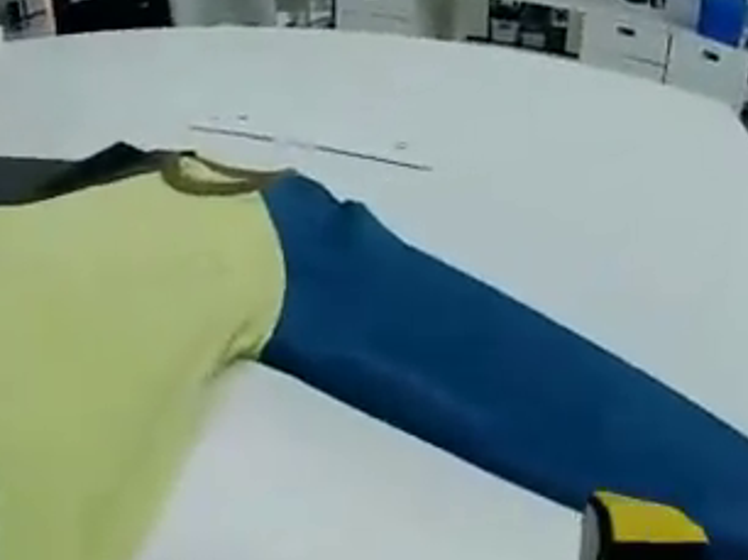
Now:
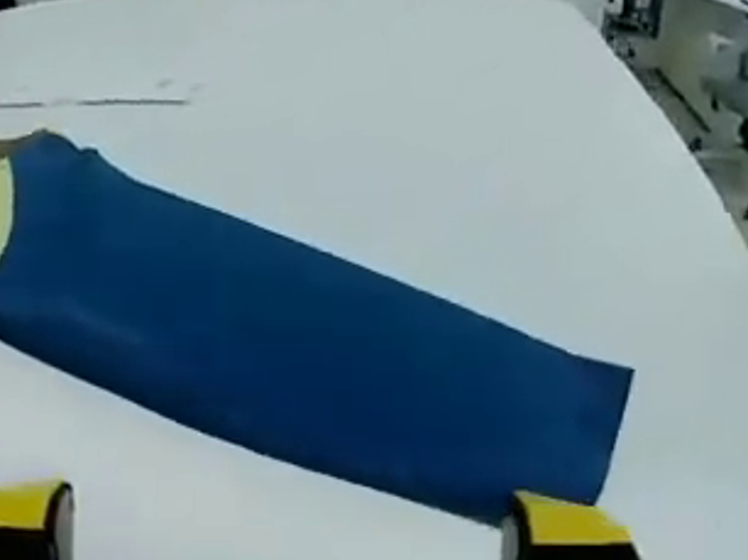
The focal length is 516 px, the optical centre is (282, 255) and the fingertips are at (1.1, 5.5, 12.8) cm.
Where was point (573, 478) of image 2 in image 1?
out of view
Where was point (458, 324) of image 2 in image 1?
[673, 406]
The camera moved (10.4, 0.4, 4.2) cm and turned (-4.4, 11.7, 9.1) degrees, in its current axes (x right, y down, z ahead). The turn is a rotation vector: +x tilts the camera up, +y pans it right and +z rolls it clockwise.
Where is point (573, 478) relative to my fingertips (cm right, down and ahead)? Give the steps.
In image 1: out of view, so can't triangulate
Depth ≈ 15.5 cm
Right of the camera ≈ 10.6 cm
Down from the camera ≈ 8.2 cm
From the fingertips = (right, down, depth) - fingertips = (10.6, 8.2, 15.5) - (1.1, 5.5, 12.8) = (9.5, 2.7, 2.7) cm
Would closing now pinch that exact spot? no
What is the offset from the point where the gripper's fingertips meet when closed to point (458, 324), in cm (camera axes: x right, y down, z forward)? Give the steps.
In image 1: (673, 406)
Lens distortion: too large to triangulate
Depth ≈ 22.0 cm
Right of the camera ≈ 7.8 cm
Down from the camera ≈ 3.1 cm
From the fingertips = (right, down, depth) - fingertips = (7.8, 3.1, 22.0) - (1.1, 5.5, 12.8) = (6.7, -2.4, 9.2) cm
Would closing now pinch that exact spot? no
